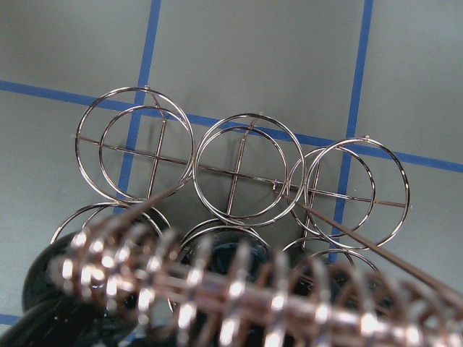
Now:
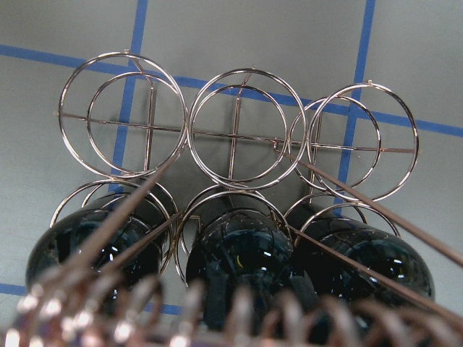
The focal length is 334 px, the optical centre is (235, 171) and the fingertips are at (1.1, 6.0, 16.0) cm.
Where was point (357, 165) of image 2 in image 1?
[351, 211]
